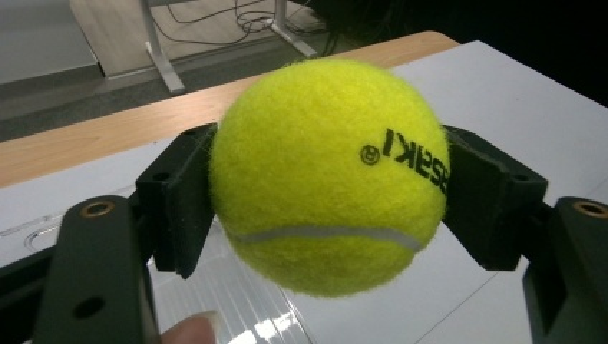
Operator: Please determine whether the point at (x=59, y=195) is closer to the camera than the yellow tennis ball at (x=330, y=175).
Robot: no
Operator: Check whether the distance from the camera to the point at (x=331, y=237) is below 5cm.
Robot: no
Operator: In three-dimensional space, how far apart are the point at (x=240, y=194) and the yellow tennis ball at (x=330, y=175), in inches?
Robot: Close to 1.0in.
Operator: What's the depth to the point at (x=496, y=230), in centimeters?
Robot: That's 8.0cm.
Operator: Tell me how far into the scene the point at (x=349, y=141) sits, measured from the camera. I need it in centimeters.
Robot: It's roughly 7.5cm from the lens.
